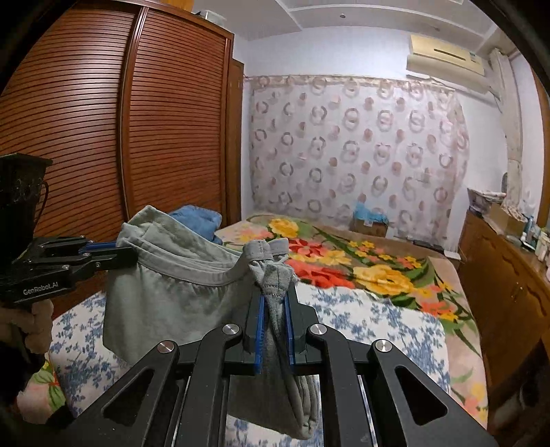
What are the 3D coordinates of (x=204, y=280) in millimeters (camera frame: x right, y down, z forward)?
(-59, 37, 170)

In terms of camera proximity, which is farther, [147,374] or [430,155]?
[430,155]

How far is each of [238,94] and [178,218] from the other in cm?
192.4

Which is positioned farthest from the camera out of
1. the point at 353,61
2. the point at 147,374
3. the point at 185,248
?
the point at 353,61

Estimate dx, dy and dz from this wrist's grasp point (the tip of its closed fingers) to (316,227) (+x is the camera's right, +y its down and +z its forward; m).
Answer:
(0.278, -0.093, 1.301)

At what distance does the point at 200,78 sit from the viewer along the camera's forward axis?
0.897m

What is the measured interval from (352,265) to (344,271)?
0.075 metres

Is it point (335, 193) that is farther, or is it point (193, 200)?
point (335, 193)

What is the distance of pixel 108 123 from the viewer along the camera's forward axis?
584 mm

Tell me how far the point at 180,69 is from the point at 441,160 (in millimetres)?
2043

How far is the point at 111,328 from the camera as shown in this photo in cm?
14.7

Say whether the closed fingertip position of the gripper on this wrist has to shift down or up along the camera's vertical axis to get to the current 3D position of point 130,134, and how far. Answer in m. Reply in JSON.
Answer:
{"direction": "up", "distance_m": 0.466}

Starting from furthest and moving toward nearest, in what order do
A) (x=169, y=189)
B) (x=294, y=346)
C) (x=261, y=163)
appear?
(x=261, y=163) > (x=169, y=189) > (x=294, y=346)

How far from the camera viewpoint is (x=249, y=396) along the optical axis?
3.75 inches

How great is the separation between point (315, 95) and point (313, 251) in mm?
1515

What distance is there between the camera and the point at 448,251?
4.997ft

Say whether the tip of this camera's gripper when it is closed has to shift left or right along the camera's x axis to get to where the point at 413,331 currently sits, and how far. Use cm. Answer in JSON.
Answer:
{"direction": "right", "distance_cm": 23.0}

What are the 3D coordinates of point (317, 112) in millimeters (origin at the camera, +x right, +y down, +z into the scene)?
(396, -1146, 1744)

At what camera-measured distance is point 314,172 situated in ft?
6.503

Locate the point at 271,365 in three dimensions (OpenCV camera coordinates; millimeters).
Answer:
(-2, 65, 94)

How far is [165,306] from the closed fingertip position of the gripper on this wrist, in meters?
0.108

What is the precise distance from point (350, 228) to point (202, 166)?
1.328 metres

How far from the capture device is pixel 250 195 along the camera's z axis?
239.5cm

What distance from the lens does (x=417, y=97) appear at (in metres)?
1.270

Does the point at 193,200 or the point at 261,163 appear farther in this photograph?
the point at 261,163

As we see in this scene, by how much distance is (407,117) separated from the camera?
1.393m
